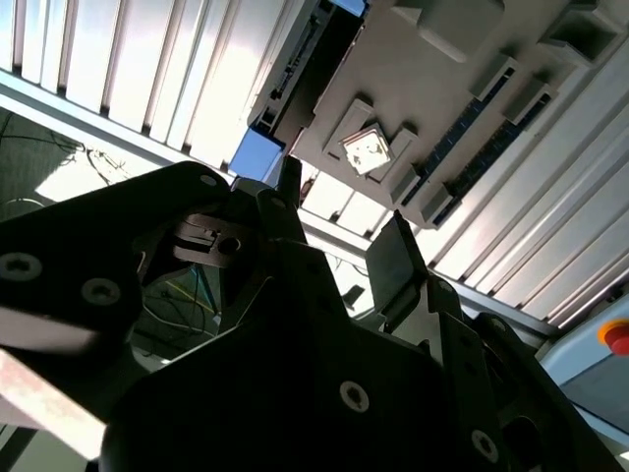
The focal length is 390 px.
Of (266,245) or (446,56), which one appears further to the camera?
(446,56)

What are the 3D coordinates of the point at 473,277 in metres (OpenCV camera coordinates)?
(0.175, 0.048, 0.425)

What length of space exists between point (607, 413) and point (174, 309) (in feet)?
4.81

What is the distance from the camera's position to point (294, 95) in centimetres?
18.7

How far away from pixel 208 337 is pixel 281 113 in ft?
5.38

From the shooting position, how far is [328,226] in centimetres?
40.5

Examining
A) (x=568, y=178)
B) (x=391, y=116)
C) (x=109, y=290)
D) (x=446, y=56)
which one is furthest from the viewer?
(x=568, y=178)

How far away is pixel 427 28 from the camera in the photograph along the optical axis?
177mm

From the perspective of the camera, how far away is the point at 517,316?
449mm

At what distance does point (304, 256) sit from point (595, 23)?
0.31m

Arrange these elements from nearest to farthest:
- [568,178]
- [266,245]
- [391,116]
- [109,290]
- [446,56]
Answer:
[109,290]
[266,245]
[446,56]
[391,116]
[568,178]

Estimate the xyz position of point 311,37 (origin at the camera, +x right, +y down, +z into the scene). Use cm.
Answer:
(-0.1, -8.8, 17.4)

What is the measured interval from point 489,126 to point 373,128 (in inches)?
3.94

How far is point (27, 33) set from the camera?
32.5 cm

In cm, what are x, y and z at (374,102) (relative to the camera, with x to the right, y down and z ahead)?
(5.2, -11.1, 32.7)

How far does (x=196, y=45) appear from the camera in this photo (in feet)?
1.06

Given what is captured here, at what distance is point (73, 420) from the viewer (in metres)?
0.06

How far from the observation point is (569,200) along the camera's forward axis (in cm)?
36.9

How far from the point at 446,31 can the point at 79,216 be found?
0.562ft

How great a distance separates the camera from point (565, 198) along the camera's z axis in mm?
369

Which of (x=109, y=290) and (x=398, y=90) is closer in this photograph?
(x=109, y=290)
